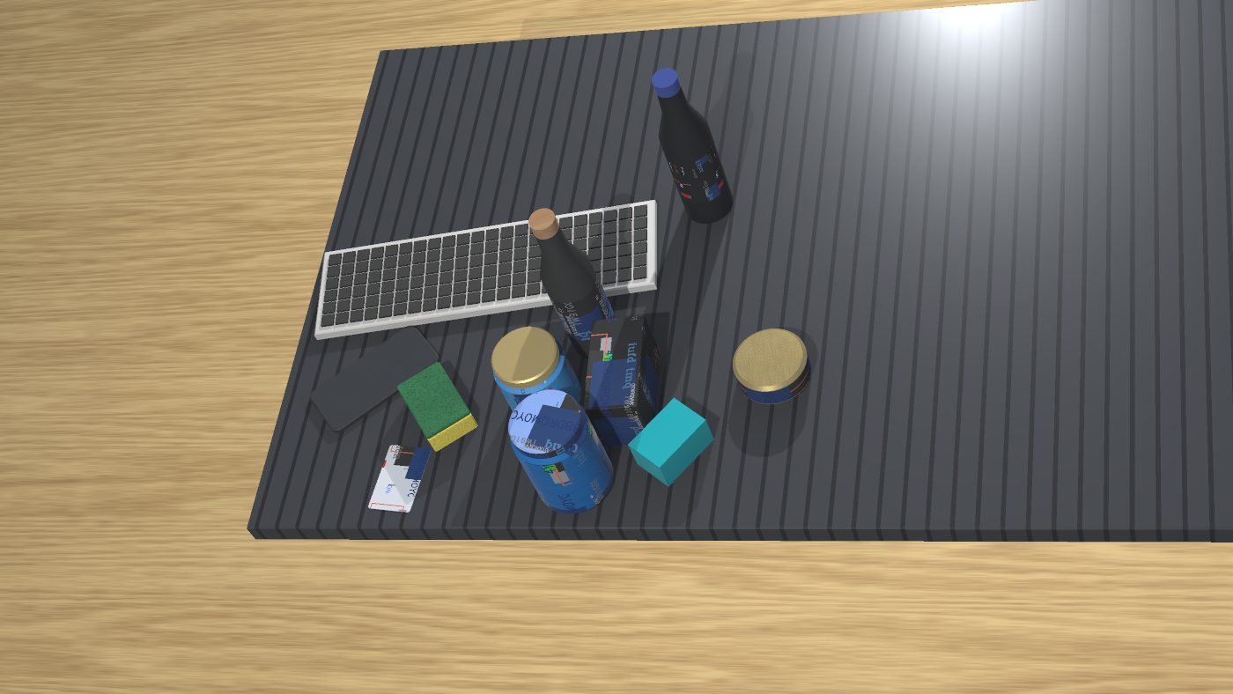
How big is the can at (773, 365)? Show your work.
Real size: about 8.2 cm
Opposite edges: (737, 378), (807, 354)
Size in the image = sqrt((807 - 737)^2 + (378 - 354)^2) = 74 px
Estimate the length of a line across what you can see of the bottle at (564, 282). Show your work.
Real size: about 5.8 cm
Opposite edges: (547, 291), (594, 268)
Size in the image = sqrt((594 - 547)^2 + (291 - 268)^2) = 52 px
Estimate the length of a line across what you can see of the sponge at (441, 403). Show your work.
Real size: about 5.7 cm
Opposite edges: (416, 419), (458, 393)
Size in the image = sqrt((458 - 416)^2 + (419 - 393)^2) = 49 px
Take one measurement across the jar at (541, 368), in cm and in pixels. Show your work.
Real size: about 8.1 cm
Opposite edges: (500, 388), (565, 357)
Size in the image = sqrt((565 - 500)^2 + (388 - 357)^2) = 72 px
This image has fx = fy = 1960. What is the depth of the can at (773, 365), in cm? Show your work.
Depth = focal length * real size / size in the image = 1960 * 8.2 / 74 = 217.2 cm
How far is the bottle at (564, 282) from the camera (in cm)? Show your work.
Depth = focal length * real size / size in the image = 1960 * 5.8 / 52 = 218.6 cm
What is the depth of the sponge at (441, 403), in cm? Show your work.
Depth = focal length * real size / size in the image = 1960 * 5.7 / 49 = 228.0 cm
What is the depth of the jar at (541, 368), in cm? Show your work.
Depth = focal length * real size / size in the image = 1960 * 8.1 / 72 = 220.5 cm
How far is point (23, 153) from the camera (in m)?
3.956
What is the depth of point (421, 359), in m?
2.362
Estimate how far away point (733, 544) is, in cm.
301.5
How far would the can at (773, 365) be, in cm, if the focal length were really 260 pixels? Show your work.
Depth = focal length * real size / size in the image = 260 * 8.2 / 74 = 28.8 cm
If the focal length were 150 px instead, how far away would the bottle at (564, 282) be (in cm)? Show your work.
Depth = focal length * real size / size in the image = 150 * 5.8 / 52 = 16.7 cm
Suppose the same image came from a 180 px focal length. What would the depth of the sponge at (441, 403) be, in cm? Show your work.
Depth = focal length * real size / size in the image = 180 * 5.7 / 49 = 20.9 cm
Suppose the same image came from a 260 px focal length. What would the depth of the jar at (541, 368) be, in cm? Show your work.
Depth = focal length * real size / size in the image = 260 * 8.1 / 72 = 29.2 cm
